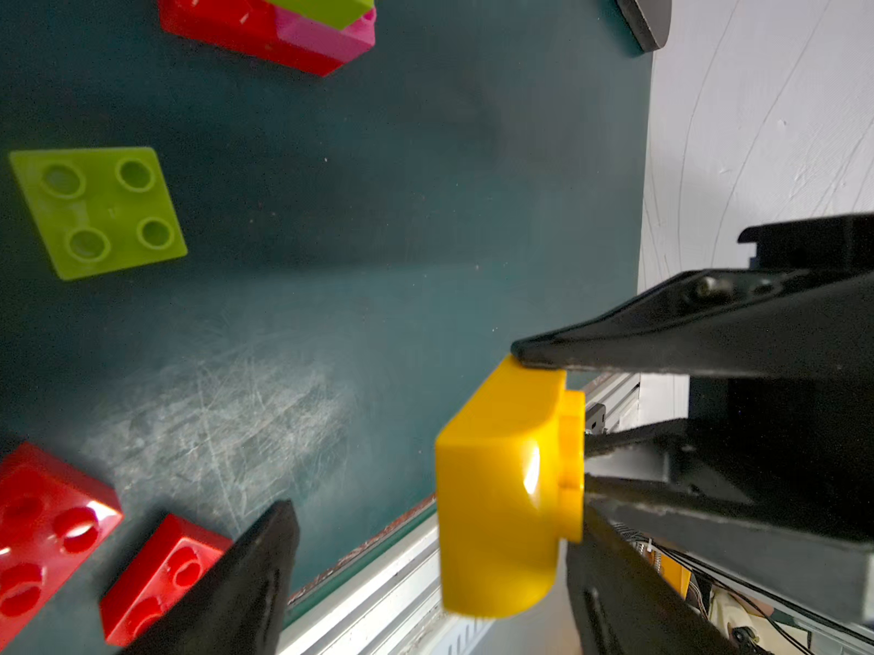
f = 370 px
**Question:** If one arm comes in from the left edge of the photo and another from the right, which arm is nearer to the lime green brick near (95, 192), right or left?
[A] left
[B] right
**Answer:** A

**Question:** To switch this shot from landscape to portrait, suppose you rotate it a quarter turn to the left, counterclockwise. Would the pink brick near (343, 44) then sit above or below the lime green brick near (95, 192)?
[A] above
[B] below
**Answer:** A

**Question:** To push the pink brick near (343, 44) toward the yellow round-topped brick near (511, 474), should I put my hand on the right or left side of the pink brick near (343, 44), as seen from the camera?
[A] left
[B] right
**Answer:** A

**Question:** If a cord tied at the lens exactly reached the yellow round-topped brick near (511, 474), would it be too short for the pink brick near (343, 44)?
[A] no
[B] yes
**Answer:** B

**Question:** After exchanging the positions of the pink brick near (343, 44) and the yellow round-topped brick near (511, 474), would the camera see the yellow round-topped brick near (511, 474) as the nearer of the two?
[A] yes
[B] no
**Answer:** B

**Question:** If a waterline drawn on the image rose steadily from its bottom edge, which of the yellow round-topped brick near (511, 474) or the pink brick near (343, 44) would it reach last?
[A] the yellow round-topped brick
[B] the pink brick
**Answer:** B

